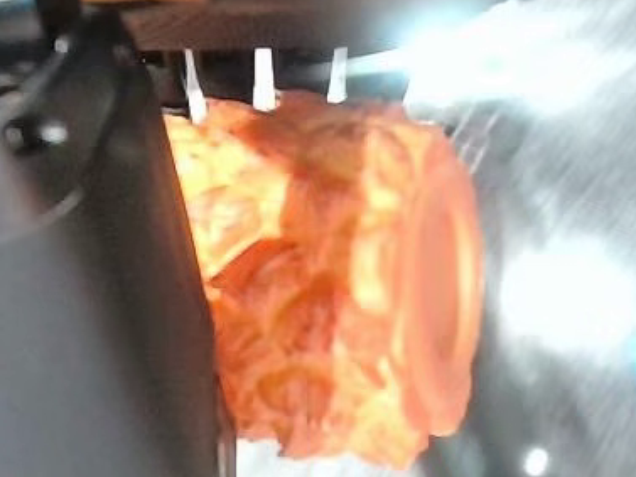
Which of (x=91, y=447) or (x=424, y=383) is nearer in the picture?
(x=91, y=447)

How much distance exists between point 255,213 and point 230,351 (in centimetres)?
2.9

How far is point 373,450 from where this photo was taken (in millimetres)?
119

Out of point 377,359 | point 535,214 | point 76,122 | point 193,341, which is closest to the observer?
point 76,122

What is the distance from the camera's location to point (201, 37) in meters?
0.068

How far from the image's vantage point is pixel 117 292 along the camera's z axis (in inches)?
2.30

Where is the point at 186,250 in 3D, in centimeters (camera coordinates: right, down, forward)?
(-1.9, 0.2, 7.1)

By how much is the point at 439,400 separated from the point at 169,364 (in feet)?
0.257

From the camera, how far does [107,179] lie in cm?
5.3

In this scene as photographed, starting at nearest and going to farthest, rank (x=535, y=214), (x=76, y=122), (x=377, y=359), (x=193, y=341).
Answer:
(x=76, y=122) < (x=193, y=341) < (x=377, y=359) < (x=535, y=214)

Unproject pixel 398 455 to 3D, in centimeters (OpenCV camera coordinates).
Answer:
(1.7, 4.8, 12.2)

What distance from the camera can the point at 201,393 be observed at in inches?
3.13

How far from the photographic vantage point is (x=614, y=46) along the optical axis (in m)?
0.167

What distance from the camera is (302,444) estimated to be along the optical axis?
11.1 centimetres

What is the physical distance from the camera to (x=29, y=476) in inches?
2.68

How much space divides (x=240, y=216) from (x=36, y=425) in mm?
57

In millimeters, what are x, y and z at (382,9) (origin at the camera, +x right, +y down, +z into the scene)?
(8, -28, 60)

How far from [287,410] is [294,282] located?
0.027 m

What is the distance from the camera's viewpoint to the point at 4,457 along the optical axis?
65 mm

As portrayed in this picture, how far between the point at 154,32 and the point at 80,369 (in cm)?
4.5

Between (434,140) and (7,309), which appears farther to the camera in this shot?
(434,140)

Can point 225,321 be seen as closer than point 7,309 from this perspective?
No
